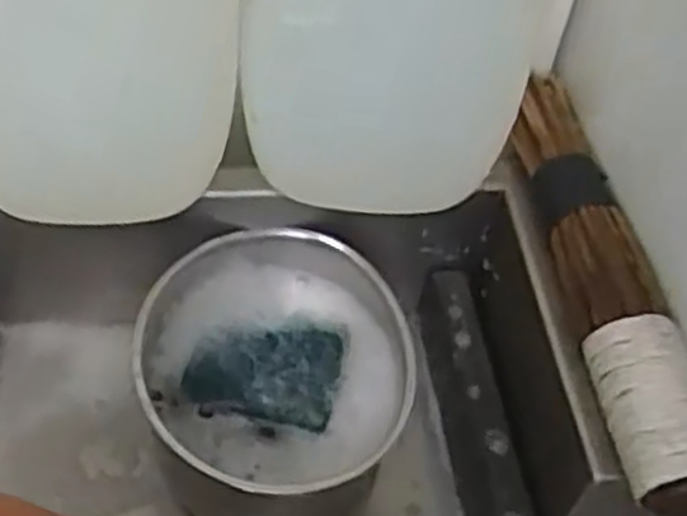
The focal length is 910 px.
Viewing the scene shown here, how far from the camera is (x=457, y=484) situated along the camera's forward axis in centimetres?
62.6

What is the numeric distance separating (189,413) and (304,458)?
78mm

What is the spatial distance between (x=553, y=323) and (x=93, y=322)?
0.340 m

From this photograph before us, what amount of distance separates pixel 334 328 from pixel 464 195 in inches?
4.84

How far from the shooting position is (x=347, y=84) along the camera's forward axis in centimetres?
54.2

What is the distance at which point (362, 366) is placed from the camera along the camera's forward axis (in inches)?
23.65

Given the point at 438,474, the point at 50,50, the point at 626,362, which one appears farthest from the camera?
the point at 438,474

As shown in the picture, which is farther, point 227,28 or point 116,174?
point 116,174

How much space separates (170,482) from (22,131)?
0.279 metres

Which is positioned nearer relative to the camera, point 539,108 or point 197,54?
point 197,54

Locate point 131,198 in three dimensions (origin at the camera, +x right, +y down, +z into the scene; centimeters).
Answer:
(-16.4, -4.5, 68.8)

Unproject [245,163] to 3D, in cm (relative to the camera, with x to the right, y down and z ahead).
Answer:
(-6.8, -6.6, 62.4)

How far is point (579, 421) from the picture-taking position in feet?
1.714

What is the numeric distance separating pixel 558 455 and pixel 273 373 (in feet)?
0.590

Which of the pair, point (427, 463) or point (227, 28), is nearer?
point (227, 28)

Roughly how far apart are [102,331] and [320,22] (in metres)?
0.310

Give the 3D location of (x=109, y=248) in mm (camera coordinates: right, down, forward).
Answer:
(-175, -7, 669)

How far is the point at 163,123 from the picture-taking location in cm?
61.4

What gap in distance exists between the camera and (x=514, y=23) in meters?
0.497

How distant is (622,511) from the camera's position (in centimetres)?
59.7

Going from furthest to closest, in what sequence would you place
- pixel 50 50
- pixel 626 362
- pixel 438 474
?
pixel 438 474 > pixel 50 50 > pixel 626 362

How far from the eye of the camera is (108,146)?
65.2 centimetres

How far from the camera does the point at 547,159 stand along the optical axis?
60.0cm
